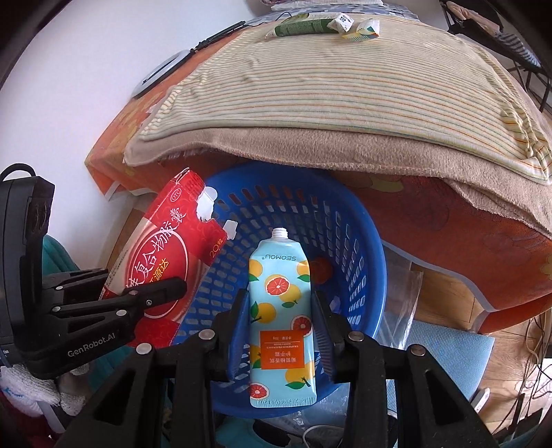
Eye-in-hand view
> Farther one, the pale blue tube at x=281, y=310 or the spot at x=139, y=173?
the spot at x=139, y=173
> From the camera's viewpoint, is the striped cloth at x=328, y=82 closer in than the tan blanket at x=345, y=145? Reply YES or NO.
NO
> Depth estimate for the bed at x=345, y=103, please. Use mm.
134 mm
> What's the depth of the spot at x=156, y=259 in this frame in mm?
137 mm
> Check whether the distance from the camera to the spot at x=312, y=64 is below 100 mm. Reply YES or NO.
NO
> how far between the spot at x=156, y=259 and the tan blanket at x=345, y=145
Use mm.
154 mm
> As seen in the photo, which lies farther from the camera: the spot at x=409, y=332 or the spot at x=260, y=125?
the spot at x=409, y=332
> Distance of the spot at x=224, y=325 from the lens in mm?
84 mm
